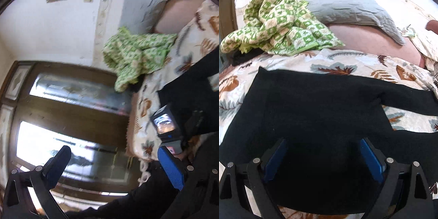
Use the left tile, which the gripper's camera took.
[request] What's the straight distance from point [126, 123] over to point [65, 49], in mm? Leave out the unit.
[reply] 1313
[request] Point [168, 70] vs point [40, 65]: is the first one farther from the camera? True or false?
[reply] false
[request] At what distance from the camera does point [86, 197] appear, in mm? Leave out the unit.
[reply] 954
